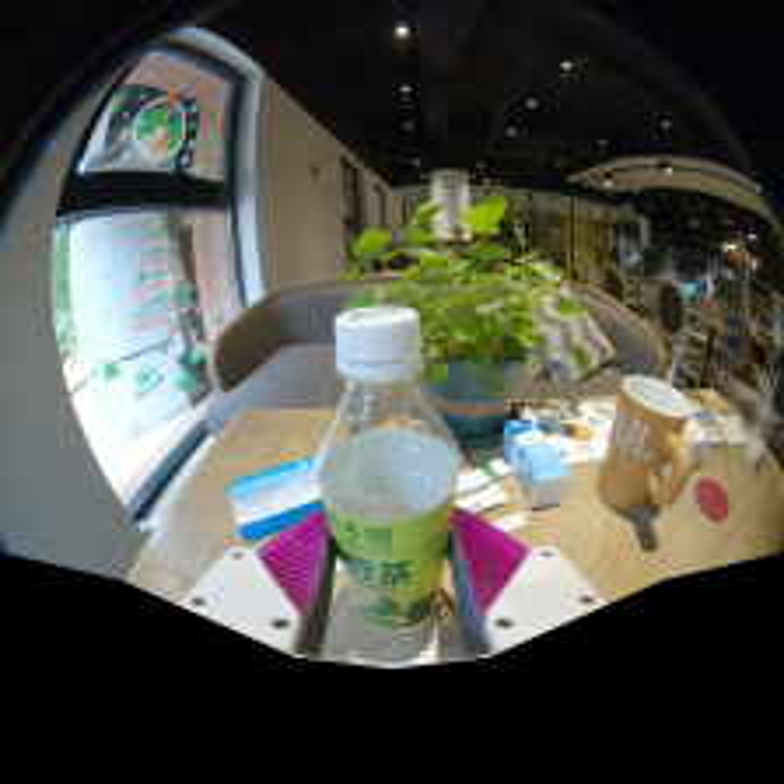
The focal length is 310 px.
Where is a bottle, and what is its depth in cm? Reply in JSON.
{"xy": [386, 463], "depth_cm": 9.4}
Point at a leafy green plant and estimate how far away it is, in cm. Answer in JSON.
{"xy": [481, 309], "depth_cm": 29.9}
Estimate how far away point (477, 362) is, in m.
0.319
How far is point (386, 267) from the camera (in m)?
3.668
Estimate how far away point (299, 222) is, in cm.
189.0
